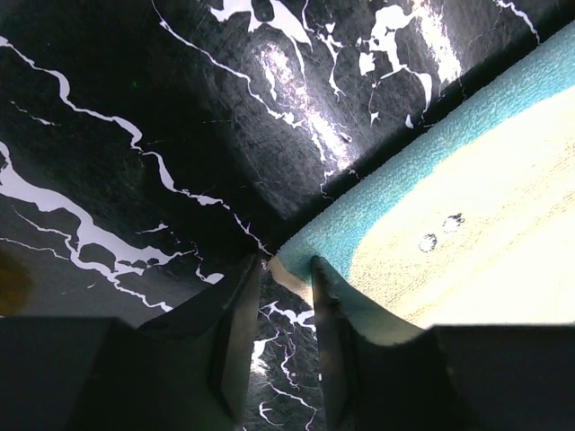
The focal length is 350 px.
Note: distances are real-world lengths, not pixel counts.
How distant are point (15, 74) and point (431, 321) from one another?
208mm

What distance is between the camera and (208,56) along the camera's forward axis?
4.44 inches

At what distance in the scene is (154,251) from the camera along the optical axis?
13.8 cm

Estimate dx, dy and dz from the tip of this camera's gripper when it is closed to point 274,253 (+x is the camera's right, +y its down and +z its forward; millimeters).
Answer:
(-4, -4, 4)

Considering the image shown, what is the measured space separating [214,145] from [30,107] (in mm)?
57

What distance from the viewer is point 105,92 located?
110 mm

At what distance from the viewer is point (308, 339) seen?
0.18 meters

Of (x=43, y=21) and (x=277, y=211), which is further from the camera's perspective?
(x=277, y=211)

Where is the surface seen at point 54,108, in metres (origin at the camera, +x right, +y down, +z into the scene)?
(-0.073, -0.035, 0.108)

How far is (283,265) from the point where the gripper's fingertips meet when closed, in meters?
0.003

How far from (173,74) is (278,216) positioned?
65 mm

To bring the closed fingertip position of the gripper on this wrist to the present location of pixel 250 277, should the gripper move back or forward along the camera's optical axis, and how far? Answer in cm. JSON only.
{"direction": "back", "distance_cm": 3.4}

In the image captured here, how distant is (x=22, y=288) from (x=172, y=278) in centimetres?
5.5

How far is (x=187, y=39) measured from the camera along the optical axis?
0.11 meters

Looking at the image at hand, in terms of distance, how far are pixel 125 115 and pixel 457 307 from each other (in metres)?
0.19

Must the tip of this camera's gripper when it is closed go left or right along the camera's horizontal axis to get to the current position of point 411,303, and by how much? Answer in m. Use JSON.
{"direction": "right", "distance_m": 0.066}

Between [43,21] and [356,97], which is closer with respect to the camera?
[43,21]

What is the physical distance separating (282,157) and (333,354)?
3.27 inches

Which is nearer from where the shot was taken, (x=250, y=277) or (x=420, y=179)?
(x=250, y=277)

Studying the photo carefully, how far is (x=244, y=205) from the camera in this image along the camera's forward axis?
13.9cm

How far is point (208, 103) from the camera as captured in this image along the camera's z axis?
11.9 centimetres

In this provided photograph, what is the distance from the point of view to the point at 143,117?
11.6cm

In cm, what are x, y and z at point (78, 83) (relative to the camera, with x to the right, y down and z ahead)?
(-6.5, -4.2, 10.7)

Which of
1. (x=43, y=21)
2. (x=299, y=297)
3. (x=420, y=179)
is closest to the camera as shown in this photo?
(x=43, y=21)

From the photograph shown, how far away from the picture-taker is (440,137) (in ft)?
0.45

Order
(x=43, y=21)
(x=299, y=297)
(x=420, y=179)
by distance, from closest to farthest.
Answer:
(x=43, y=21) → (x=420, y=179) → (x=299, y=297)

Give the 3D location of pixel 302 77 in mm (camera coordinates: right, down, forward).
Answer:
(5, -50, 123)
